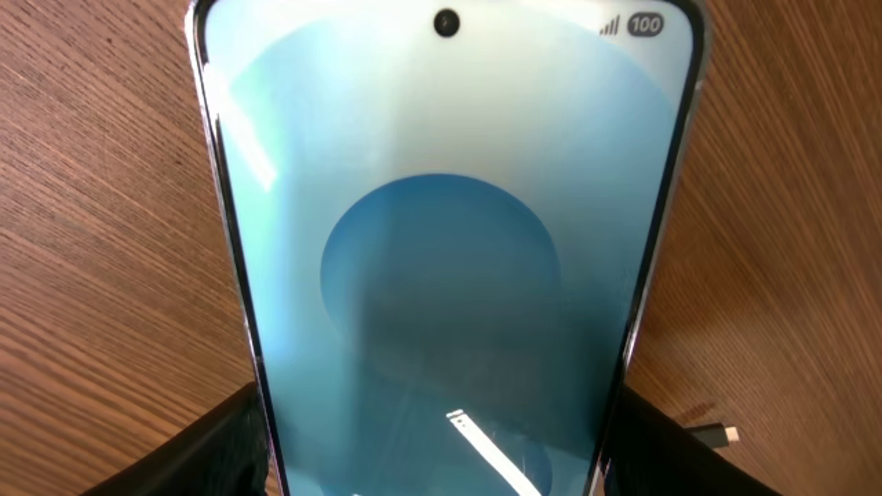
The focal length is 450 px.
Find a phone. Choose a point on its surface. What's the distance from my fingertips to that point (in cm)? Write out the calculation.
Where the fingertips would meet: at (437, 407), depth ≈ 9.5 cm
Phone: at (445, 135), depth ≈ 6.6 cm
Ahead = object depth − fingertip depth = 6.6 − 9.5 = -2.9 cm
Right of the fingertips ≈ 0.2 cm
Down from the fingertips ≈ -5.0 cm
Total distance = √(ahead² + right² + down²) = √((-2.9)² + 0.2² + (-5.0)²) = 5.8 cm
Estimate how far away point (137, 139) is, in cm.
14.6
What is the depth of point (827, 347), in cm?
24.6
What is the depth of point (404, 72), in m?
0.063
